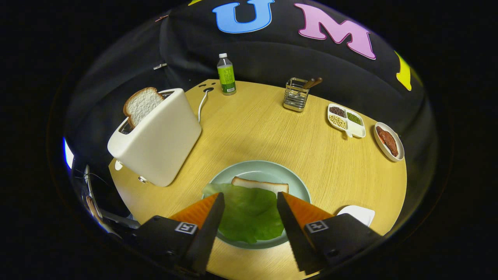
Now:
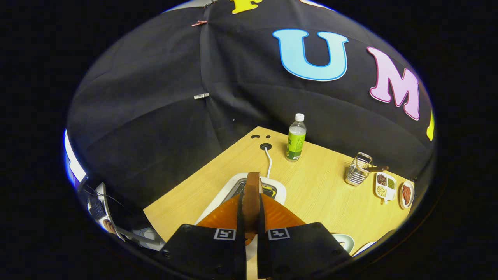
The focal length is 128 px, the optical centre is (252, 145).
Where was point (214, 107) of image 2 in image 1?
[171, 73]
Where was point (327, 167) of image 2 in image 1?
[264, 96]
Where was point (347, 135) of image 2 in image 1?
[287, 71]
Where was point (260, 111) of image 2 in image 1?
[210, 67]
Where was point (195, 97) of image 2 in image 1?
[154, 68]
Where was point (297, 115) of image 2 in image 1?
[221, 54]
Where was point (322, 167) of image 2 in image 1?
[258, 98]
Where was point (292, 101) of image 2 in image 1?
[230, 51]
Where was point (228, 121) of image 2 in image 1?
[184, 82]
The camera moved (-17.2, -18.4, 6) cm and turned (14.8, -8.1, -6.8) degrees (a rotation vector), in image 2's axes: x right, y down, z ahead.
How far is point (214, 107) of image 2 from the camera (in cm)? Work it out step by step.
Same point in image 1: (171, 73)
Lens distortion: too large to triangulate
Estimated depth ≈ 82.9 cm
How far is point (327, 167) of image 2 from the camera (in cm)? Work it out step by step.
Same point in image 1: (264, 96)
Lens distortion: too large to triangulate
Estimated depth ≈ 45.5 cm
